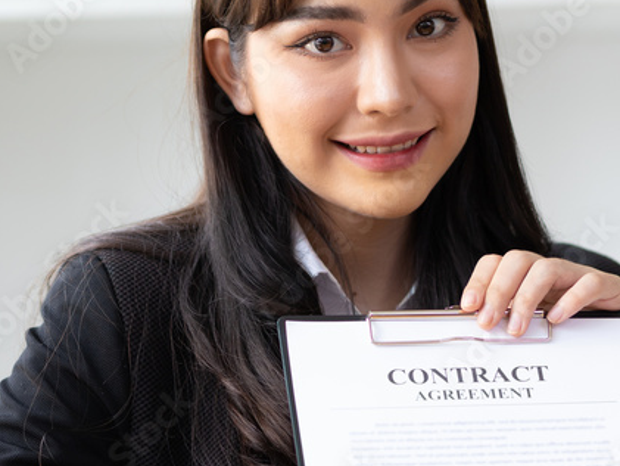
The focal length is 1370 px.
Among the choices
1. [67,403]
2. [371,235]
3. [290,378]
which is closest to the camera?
[290,378]

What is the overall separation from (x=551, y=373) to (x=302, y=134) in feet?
1.30

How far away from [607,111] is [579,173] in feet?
0.41

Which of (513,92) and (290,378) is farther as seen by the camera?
(513,92)

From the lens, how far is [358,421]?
1.00 m

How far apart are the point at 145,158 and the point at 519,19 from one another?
75cm

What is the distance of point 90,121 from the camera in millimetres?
2645

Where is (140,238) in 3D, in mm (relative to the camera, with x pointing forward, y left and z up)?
(1436, 178, -5)

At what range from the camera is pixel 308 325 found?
1042 mm

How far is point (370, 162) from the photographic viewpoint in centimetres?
133

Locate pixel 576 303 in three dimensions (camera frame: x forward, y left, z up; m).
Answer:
(1.11, -0.21, -0.06)

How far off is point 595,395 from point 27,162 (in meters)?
1.79

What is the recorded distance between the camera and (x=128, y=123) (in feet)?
8.70

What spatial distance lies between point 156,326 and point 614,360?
0.49 m

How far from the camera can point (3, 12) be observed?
7.36 ft

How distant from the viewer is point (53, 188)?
104 inches

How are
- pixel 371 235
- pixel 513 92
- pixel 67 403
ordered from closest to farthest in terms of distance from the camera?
1. pixel 67 403
2. pixel 371 235
3. pixel 513 92

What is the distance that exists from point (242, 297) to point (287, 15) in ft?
0.92

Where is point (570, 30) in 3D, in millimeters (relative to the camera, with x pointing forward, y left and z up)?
(2496, -458, 358)

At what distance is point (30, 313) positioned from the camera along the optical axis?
2.54 meters

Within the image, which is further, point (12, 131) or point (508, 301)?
point (12, 131)

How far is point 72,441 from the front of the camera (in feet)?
4.20

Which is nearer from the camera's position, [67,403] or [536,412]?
[536,412]
